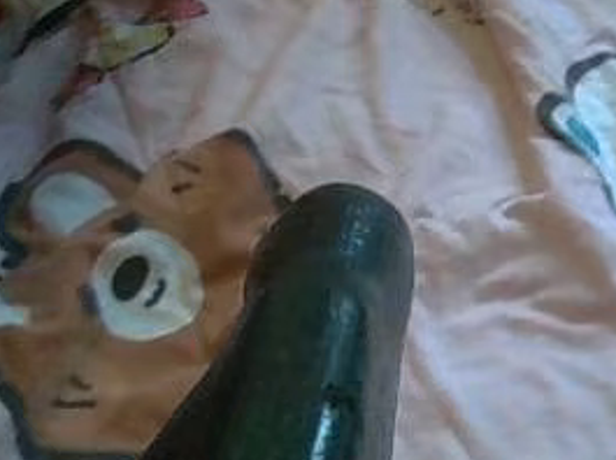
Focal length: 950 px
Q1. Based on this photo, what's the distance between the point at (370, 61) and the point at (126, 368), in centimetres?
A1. 25.3 centimetres

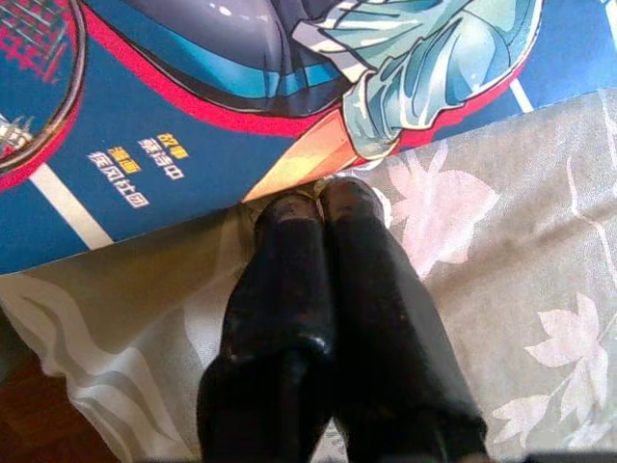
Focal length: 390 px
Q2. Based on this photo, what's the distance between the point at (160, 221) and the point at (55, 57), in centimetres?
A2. 3.4 centimetres

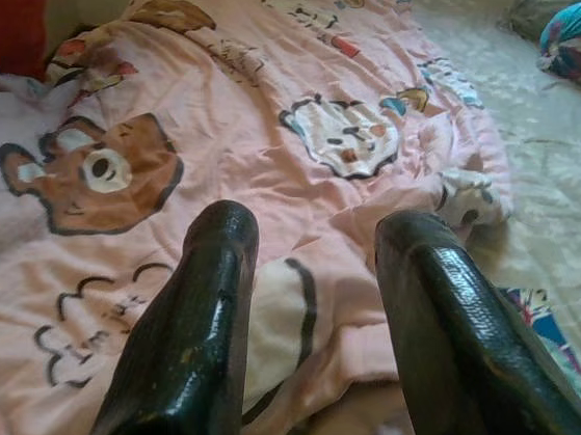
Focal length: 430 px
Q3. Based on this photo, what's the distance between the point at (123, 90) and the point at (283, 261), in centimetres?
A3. 39.9 centimetres

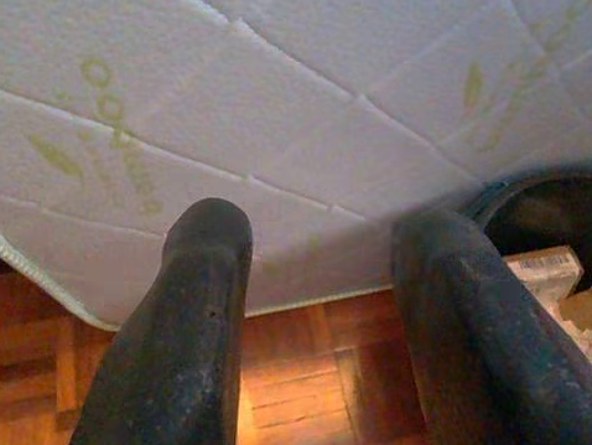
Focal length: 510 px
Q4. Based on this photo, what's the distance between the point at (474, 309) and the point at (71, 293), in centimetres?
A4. 52.7 centimetres

